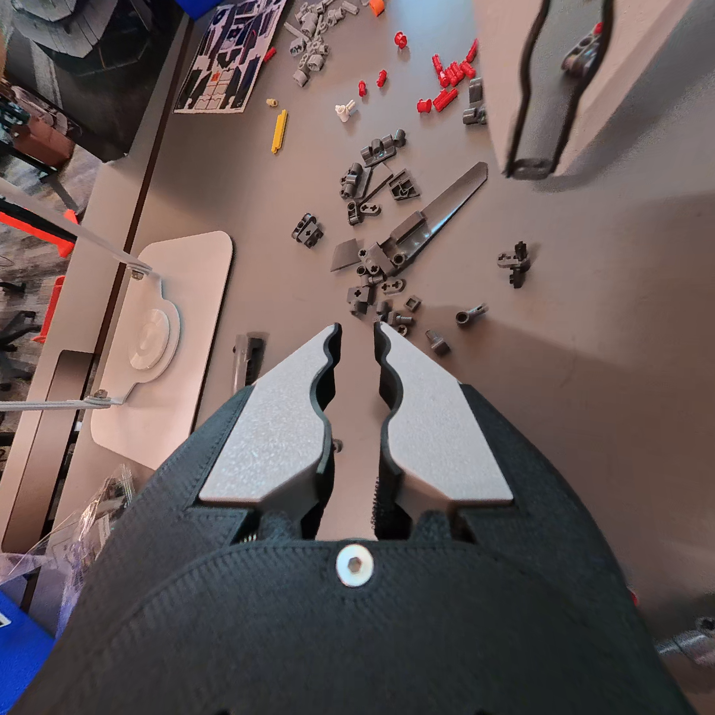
Looking through the camera, the spot at <73, 196> is about 109.0 inches away.
With the spot at <228, 487> set to zero depth, the spot at <111, 485> sits at 8.3 inches.
In camera coordinates, the spot at <266, 442> has a depth of 3.0 inches.
